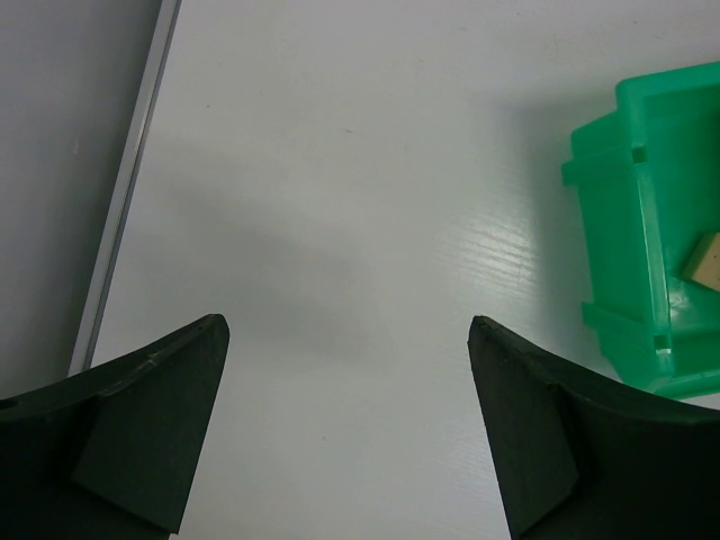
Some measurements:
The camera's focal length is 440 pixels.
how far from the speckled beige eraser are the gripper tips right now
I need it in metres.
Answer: 0.234 meters
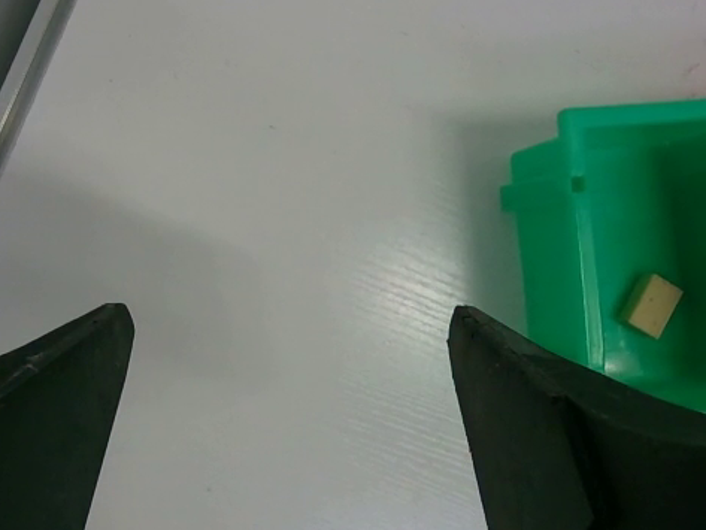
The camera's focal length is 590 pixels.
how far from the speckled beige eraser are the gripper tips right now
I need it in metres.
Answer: 0.262 meters
